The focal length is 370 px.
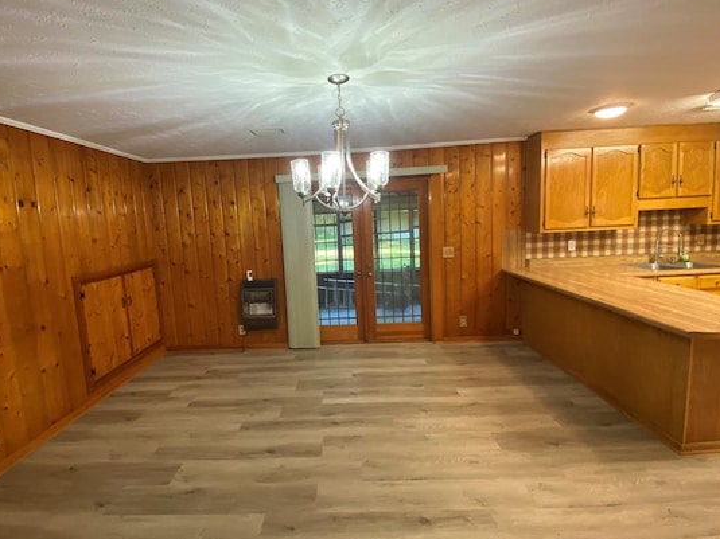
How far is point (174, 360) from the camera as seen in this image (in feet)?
13.5

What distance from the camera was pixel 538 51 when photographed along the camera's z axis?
6.00ft

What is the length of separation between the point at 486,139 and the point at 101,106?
11.5ft

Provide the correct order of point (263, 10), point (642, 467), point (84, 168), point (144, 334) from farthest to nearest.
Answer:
point (144, 334) > point (84, 168) > point (642, 467) > point (263, 10)

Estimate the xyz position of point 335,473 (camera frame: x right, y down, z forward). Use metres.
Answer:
(-0.16, 1.24, 2.29)

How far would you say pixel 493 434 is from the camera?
2657 millimetres

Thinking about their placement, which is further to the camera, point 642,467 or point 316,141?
point 316,141

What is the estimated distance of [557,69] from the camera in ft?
6.81

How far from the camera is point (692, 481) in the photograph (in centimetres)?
222

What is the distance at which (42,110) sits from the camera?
2259 millimetres

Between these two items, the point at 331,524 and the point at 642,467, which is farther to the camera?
the point at 642,467

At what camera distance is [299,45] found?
1610mm

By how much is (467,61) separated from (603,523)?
2.40 m

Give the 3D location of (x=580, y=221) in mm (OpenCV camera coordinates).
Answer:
(2246, -506, 3920)

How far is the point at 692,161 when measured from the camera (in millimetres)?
3829

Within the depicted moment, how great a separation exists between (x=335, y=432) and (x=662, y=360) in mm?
2238

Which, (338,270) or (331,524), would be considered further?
(338,270)

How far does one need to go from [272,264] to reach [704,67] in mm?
3851

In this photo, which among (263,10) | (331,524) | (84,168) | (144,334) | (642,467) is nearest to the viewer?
(263,10)

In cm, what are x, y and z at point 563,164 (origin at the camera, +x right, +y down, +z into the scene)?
(203, -106, 382)

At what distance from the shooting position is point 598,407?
118 inches

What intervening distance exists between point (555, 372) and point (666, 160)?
239 cm

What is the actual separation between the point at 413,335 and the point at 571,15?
3.53 metres
